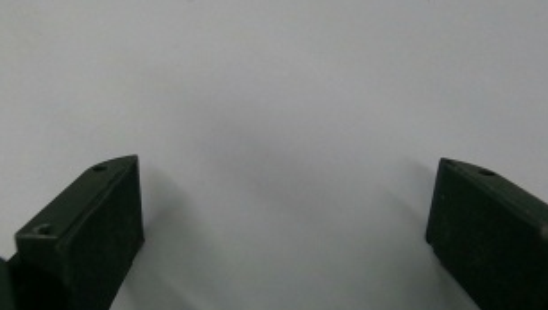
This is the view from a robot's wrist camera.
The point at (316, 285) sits 10cm from the camera.
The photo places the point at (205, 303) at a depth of 10cm.
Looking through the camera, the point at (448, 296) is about 10cm away.
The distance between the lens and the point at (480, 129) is 12cm.
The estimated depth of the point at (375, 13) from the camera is 15cm.
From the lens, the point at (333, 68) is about 13cm away.
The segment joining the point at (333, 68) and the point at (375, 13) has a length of 3cm.
